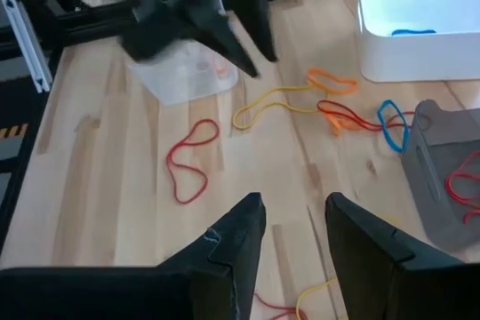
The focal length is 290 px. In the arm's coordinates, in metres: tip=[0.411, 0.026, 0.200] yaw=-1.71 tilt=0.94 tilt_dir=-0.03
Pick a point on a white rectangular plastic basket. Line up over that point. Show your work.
White rectangular plastic basket: pixel (477, 38)
Where the gripper would land: (313, 290)
Offset right in the image: about 0.204 m
Offset up in the image: about 0.247 m
Image right, in the arm's axes = (cos(yaw), sin(yaw)) = (cos(-1.71), sin(-1.71)) = (-0.139, -0.990)
Image up, in the arm's axes = (-sin(yaw), cos(yaw)) = (0.990, -0.139)
Move = offset right * image right + offset up * image up = 0.204 * (-0.139, -0.990) + 0.247 * (0.990, -0.139) = (0.216, -0.236) m
Goal = tip + move = (0.411, 0.026) + (0.216, -0.236) = (0.627, -0.210) m
Length of the move = sqrt(0.216^2 + (-0.236)^2) = 0.320 m
Already lined up (within 0.02 m)? 0.320 >= 0.02, so no
